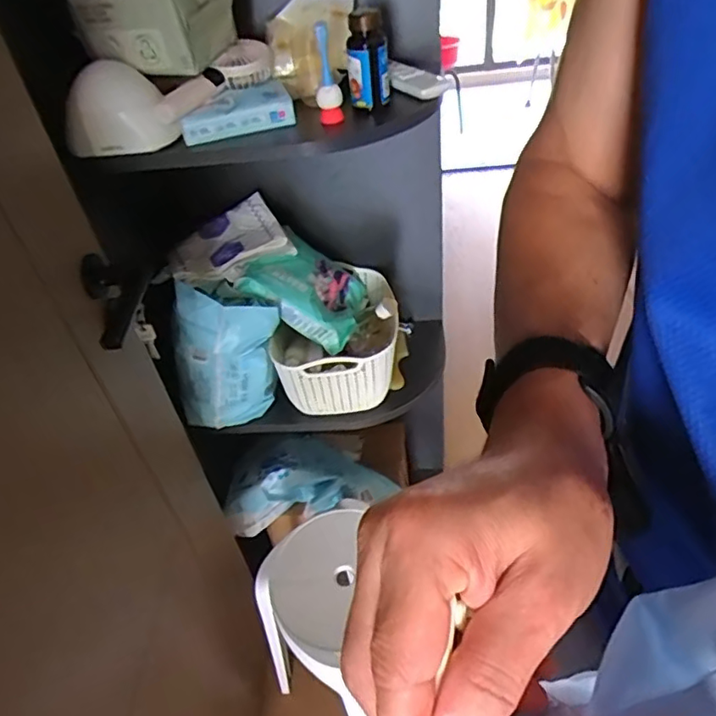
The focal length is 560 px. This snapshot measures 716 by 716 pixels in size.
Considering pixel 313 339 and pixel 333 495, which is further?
pixel 333 495

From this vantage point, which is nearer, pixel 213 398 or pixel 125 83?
pixel 125 83

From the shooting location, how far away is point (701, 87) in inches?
8.42

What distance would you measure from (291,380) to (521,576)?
78.6 centimetres

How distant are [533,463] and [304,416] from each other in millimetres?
839

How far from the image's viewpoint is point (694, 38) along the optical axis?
0.694ft

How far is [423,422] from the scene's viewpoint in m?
1.402

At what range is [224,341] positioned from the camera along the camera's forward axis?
907 mm

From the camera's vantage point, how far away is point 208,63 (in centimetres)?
73.4

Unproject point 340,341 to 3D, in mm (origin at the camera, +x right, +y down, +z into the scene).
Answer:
(-32, -30, 1016)

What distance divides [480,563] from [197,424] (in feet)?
3.020

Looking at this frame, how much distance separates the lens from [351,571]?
98.6cm

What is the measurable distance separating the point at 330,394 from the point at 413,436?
0.475 metres

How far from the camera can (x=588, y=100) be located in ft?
0.980

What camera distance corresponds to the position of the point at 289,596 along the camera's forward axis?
0.948 meters

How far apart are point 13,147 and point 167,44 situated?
0.219 m

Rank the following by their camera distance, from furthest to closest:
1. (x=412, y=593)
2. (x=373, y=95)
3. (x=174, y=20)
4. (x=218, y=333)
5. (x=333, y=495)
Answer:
(x=333, y=495), (x=218, y=333), (x=373, y=95), (x=174, y=20), (x=412, y=593)

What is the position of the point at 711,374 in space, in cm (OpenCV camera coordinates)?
(15.3, 0.7, 24.5)

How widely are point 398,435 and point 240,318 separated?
2.018 ft

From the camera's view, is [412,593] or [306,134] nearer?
[412,593]

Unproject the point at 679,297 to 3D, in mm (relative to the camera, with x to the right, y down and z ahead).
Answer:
(140, -26, 246)

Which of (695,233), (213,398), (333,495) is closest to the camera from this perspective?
(695,233)

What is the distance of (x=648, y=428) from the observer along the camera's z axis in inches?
11.42
